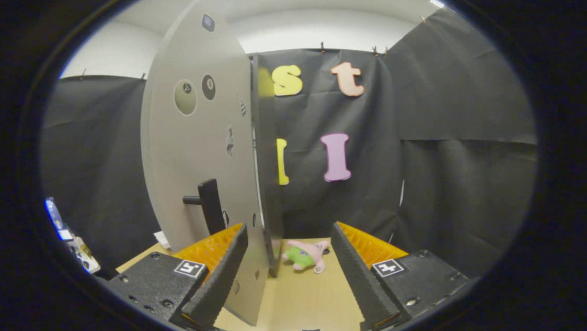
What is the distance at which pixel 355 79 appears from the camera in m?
0.901

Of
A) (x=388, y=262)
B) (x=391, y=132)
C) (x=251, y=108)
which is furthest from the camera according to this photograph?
(x=391, y=132)

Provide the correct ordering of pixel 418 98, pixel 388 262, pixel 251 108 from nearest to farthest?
pixel 388 262 → pixel 251 108 → pixel 418 98

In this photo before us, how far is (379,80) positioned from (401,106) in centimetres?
24.7

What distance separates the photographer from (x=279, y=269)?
0.632 meters

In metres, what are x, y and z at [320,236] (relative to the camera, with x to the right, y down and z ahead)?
(0.180, 0.540, 1.035)

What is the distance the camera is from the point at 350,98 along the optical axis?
91.6cm

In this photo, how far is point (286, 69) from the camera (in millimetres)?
926

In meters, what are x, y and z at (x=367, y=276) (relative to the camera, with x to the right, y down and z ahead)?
(0.043, 0.071, 0.070)

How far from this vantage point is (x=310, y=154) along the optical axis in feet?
3.160

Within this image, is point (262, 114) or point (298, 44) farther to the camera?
point (298, 44)

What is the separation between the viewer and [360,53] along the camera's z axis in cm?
87.2

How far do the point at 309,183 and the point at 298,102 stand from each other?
0.548 m

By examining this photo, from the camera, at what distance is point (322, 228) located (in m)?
1.022

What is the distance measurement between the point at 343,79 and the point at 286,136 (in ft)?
1.812

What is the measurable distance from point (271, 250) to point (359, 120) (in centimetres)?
88.0

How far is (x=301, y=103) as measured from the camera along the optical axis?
94.5 centimetres

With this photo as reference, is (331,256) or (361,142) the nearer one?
(331,256)

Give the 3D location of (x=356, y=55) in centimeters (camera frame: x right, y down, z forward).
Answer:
(43.8, -85.8, 87.7)

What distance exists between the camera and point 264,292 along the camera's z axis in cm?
46.5

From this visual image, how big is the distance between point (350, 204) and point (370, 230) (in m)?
0.292

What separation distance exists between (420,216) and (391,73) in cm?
103.4

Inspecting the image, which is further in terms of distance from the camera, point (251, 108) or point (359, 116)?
point (359, 116)
